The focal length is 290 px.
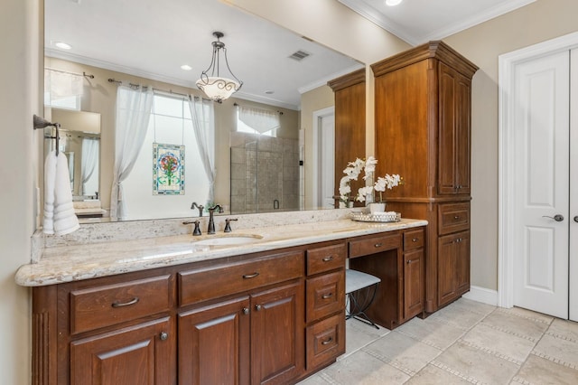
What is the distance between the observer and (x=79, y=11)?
1.55 meters

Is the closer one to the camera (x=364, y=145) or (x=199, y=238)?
(x=199, y=238)

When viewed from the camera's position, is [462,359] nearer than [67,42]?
No

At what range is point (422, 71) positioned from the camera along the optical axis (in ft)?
8.75

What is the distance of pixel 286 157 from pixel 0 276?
6.02 ft

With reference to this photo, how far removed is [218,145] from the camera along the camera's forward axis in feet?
6.73

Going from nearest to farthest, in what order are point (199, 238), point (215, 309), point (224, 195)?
point (215, 309) → point (199, 238) → point (224, 195)

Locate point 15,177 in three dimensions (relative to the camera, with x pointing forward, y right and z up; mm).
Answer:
(1090, -1025, 56)

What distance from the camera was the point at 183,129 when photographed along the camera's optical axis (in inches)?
74.5

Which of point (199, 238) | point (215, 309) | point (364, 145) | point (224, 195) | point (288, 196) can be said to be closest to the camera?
point (215, 309)

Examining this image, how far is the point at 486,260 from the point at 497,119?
4.79ft

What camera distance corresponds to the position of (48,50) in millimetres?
1481

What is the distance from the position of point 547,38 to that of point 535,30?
15 cm

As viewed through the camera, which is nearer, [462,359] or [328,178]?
[462,359]

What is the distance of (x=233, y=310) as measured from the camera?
142cm

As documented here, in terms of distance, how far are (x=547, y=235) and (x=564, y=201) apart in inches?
13.3

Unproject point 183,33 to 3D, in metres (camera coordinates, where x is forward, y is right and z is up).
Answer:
(1.87, -0.68, 1.02)

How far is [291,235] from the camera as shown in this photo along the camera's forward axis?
1.79 meters

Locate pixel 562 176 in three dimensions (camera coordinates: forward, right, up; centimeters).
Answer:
(265, 250, 14)

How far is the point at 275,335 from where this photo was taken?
158 centimetres

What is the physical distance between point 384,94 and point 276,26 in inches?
52.3

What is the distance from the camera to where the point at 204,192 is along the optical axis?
77.4 inches

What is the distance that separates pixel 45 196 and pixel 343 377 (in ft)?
6.26
